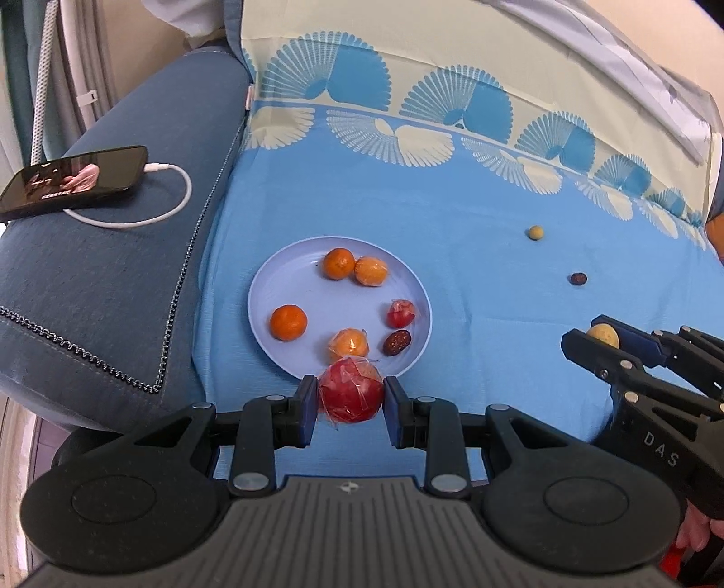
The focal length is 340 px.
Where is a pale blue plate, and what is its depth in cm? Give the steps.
Location: (272, 289)
Edge pixels: (247, 310), (429, 303)
Size in the image = √((429 - 247)² + (310 - 303)²) = 182 px
True size ≈ 20.0 cm
Depth = focal length · true size / size in the image = 340 · 20.0 / 182 = 37.4 cm
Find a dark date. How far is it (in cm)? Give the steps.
Location: (397, 342)
Edge pixels: (383, 352), (409, 332)
Size in the image = √((409 - 383)² + (352 - 332)²) = 33 px
True size ≈ 3.5 cm
Depth = focal length · true size / size in the image = 340 · 3.5 / 33 = 36.1 cm
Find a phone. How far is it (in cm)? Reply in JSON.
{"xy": [74, 181], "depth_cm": 20.5}
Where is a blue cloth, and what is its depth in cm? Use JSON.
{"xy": [474, 280], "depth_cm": 44.0}
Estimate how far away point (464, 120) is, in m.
0.64
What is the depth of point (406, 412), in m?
0.11
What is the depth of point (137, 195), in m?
0.24
